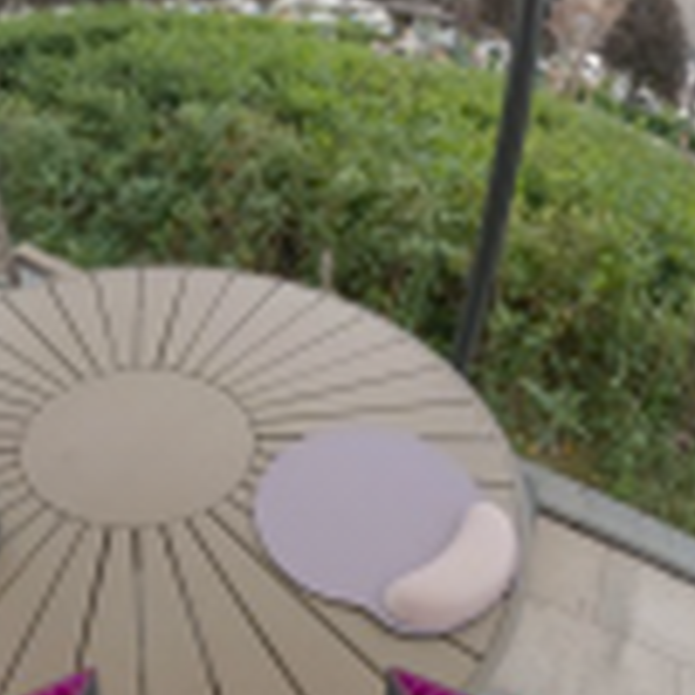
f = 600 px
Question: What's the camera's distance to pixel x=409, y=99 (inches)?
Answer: 78.1

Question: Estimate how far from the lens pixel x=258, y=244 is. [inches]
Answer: 87.1

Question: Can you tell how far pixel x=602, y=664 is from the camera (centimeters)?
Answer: 132.7

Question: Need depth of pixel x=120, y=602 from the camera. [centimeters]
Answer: 42.4

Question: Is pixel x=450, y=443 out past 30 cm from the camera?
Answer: yes

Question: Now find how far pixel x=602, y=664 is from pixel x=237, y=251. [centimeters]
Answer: 183.9

